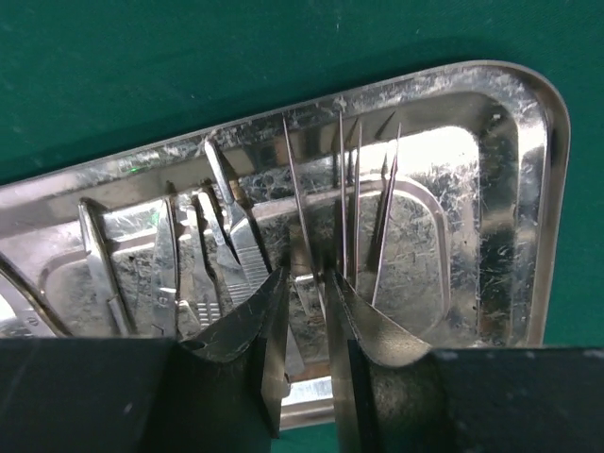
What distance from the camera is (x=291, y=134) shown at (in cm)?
12.1

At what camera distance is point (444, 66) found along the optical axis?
0.360ft

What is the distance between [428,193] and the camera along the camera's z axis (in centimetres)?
13.4

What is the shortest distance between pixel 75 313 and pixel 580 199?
0.212m

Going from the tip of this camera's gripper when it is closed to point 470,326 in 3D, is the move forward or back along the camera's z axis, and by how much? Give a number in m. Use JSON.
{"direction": "forward", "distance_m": 0.023}

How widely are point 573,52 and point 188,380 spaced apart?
0.134 m

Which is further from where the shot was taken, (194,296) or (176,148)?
(194,296)

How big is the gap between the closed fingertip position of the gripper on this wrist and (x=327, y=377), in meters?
0.069

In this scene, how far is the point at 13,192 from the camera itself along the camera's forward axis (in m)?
0.130

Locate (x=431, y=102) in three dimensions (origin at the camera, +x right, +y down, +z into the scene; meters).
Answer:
(0.038, -0.041, 0.116)

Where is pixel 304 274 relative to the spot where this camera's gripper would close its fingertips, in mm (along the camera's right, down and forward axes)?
(-1, -1, 3)

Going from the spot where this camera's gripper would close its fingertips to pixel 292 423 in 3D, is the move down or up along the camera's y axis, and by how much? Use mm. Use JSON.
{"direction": "down", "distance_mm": 90}

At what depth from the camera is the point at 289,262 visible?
0.489 ft

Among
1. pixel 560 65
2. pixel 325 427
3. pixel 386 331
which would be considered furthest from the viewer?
pixel 325 427

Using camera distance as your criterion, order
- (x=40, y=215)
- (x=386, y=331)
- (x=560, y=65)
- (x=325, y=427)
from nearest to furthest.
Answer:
1. (x=386, y=331)
2. (x=560, y=65)
3. (x=40, y=215)
4. (x=325, y=427)

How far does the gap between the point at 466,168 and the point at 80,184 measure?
135 millimetres

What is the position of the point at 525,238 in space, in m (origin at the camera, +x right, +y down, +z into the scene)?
(0.084, 0.002, 0.144)

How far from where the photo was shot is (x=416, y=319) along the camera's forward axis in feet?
0.553

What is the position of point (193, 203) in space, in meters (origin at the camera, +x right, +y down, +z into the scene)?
(-0.042, -0.010, 0.134)

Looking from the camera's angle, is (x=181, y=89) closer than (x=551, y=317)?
Yes

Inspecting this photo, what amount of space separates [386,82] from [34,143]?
0.381ft

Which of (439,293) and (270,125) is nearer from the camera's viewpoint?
(270,125)

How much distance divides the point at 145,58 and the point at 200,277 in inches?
3.25

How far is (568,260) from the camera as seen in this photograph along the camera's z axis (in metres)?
0.153

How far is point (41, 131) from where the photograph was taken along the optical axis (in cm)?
11.9

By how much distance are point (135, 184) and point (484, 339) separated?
0.546ft

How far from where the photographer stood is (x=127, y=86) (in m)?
0.112
